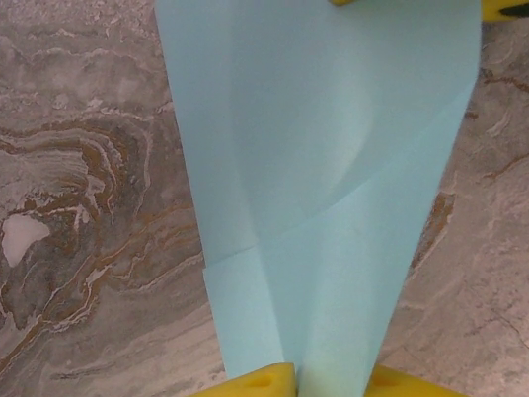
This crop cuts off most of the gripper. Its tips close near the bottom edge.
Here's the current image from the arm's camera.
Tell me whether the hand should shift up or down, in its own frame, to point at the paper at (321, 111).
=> up
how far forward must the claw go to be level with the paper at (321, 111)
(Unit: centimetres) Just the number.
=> 5.8
